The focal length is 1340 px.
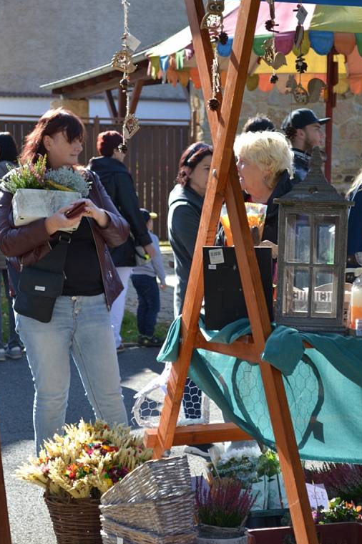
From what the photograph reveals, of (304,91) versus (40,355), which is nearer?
(40,355)

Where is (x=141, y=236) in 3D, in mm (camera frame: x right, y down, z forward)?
(-304, -274, 10253)

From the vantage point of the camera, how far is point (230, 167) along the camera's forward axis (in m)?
4.07

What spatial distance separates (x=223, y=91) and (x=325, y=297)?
791 millimetres

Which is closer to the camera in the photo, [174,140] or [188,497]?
[188,497]

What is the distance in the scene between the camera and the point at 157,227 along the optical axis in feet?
80.8

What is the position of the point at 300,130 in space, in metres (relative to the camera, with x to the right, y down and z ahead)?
(0.76, -0.90, 8.52)

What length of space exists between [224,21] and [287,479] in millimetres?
6498

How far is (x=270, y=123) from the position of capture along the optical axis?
8.43 meters

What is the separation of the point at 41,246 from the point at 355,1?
169cm

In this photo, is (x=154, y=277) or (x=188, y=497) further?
(x=154, y=277)

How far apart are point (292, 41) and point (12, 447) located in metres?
3.10

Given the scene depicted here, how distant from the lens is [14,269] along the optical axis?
19.5ft

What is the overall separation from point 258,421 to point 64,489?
2.88 ft

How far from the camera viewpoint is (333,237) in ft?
13.1

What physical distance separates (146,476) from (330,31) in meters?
4.93

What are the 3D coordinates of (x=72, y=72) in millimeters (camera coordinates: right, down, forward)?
(-3426, -6287, 42354)

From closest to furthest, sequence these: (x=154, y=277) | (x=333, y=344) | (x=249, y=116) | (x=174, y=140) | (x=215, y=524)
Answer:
1. (x=333, y=344)
2. (x=215, y=524)
3. (x=154, y=277)
4. (x=249, y=116)
5. (x=174, y=140)

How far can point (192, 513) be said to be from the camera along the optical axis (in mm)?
4397

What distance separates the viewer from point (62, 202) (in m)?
5.54

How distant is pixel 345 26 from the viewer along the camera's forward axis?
337 inches

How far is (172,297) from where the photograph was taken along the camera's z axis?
16318 mm

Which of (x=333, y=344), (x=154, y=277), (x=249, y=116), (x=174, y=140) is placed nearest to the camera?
(x=333, y=344)
